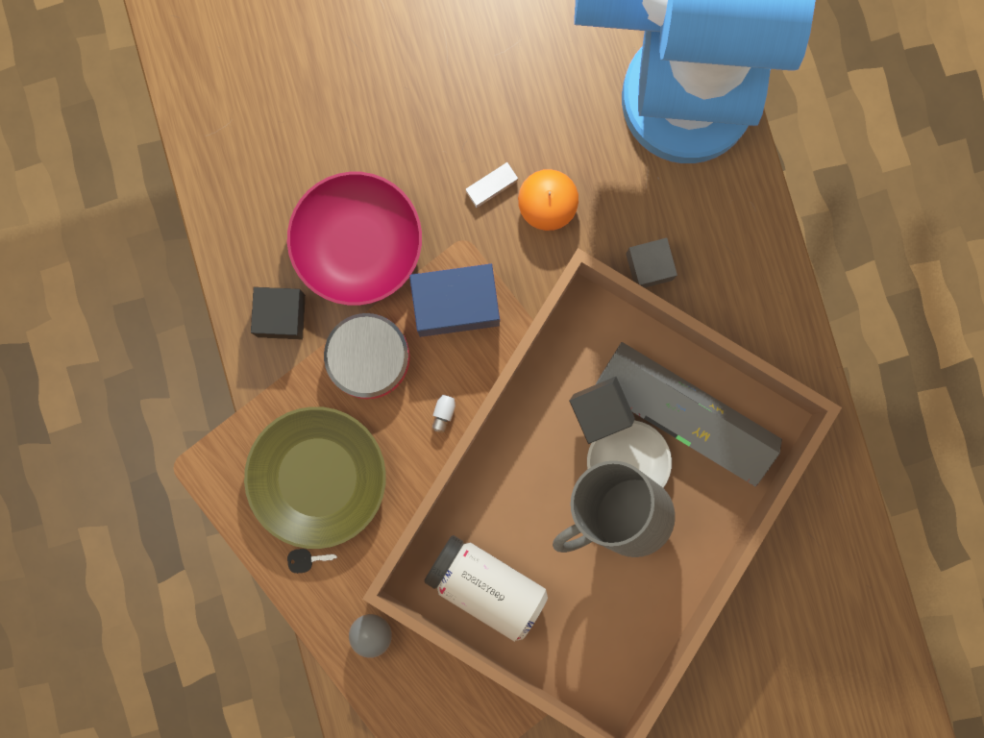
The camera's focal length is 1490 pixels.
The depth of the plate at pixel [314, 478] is 5 feet.
